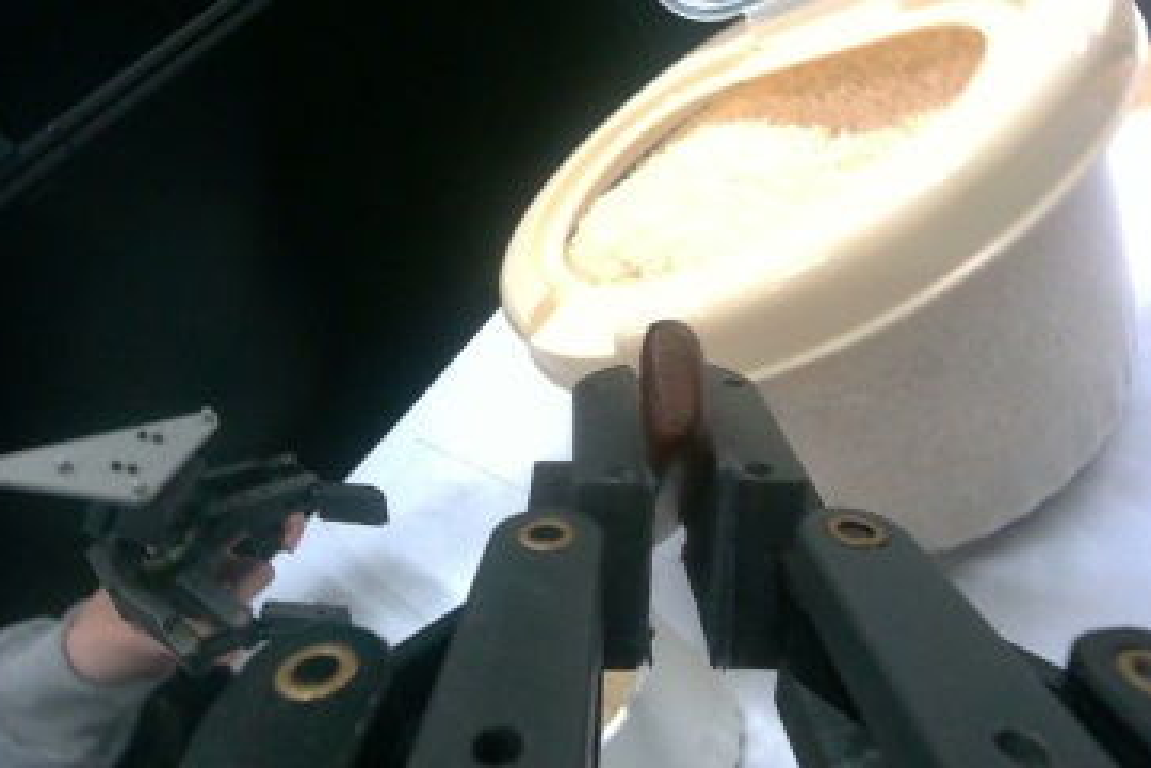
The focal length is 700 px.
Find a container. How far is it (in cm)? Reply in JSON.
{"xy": [839, 200], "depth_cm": 15.7}
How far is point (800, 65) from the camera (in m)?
0.252
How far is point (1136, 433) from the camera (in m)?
0.235
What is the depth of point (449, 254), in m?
1.302
